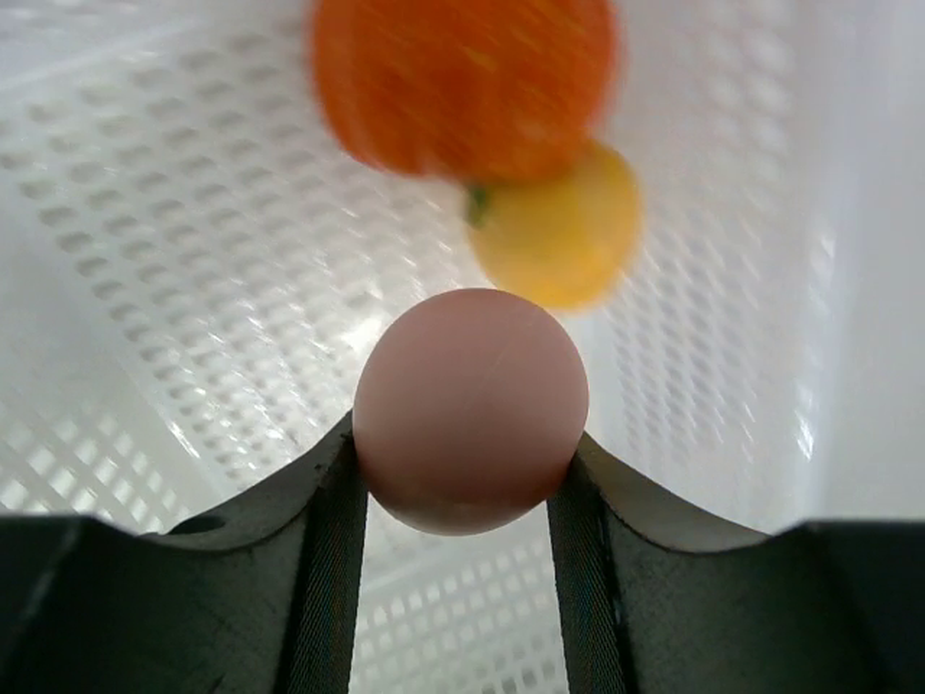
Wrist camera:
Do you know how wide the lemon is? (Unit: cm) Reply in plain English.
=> About 5.8 cm across.
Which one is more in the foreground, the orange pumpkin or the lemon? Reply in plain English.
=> The orange pumpkin sits closer.
